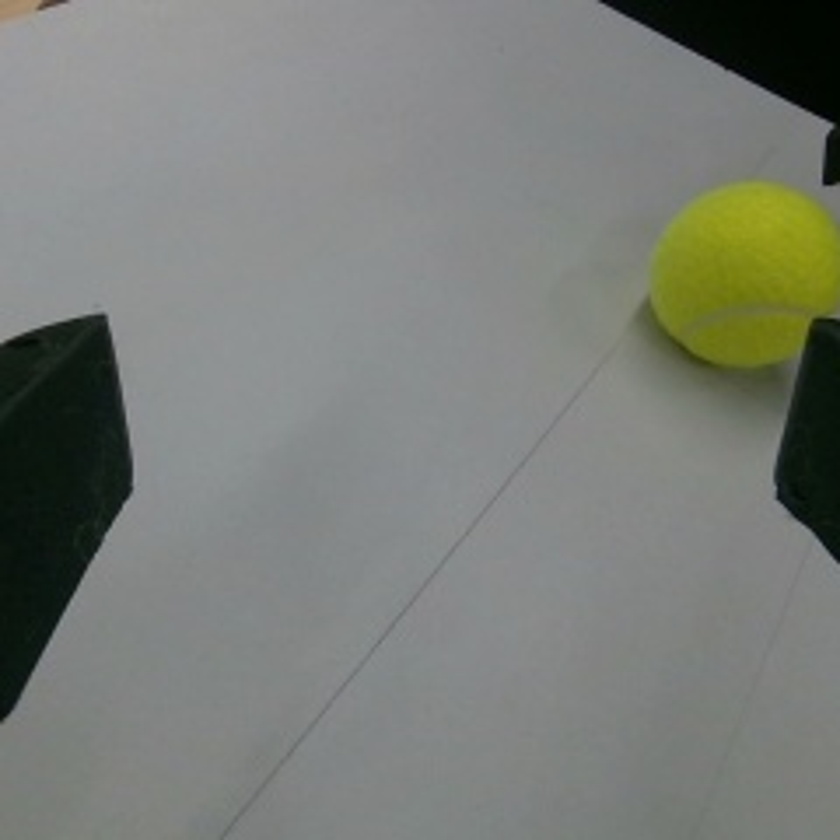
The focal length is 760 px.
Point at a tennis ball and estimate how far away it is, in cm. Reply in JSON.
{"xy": [747, 271], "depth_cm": 25.3}
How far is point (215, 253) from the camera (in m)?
0.276
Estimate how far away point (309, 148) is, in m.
0.326
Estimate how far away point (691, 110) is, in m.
0.425
